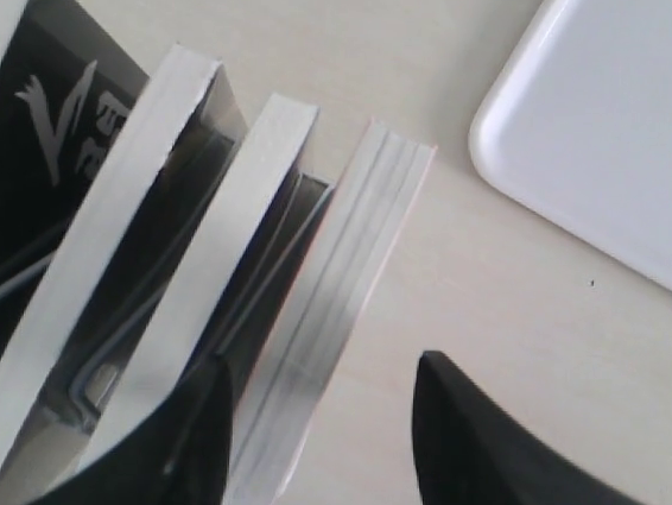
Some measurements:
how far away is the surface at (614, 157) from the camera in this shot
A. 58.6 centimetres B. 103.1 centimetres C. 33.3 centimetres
C.
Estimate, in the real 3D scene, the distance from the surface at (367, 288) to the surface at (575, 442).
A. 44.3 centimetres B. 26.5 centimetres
B.
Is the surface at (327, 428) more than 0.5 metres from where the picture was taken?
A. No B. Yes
A.
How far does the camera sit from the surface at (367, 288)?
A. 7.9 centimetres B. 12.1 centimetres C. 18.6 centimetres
B.
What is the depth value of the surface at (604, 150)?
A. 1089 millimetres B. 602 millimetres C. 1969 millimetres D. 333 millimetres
D.
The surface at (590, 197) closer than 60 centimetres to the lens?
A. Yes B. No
A.
